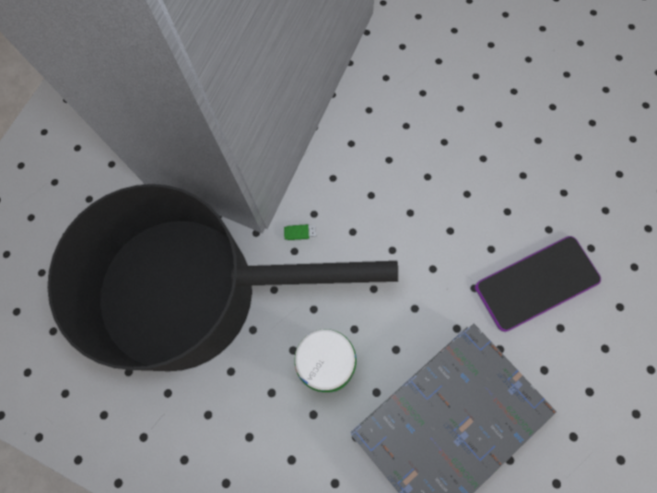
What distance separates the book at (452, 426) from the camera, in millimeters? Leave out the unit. 572
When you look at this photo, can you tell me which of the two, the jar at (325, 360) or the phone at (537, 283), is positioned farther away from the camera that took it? phone
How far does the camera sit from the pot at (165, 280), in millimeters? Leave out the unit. 657
